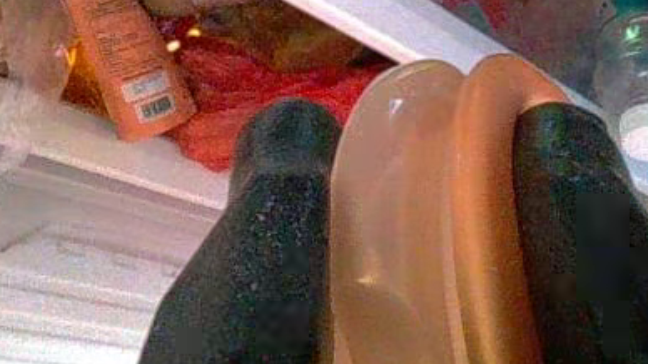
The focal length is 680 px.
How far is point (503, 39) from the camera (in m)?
0.41
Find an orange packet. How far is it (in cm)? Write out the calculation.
Pixel: (111, 24)
Edges: (78, 31), (139, 3)
Apparent span = sqrt((139 - 78)^2 + (31 - 3)^2) = 67 px
Real span: about 3.6 cm
Depth = focal length * real span / apparent span = 680 * 3.6 / 67 = 36.5 cm
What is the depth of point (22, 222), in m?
0.53
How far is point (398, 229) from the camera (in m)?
0.08
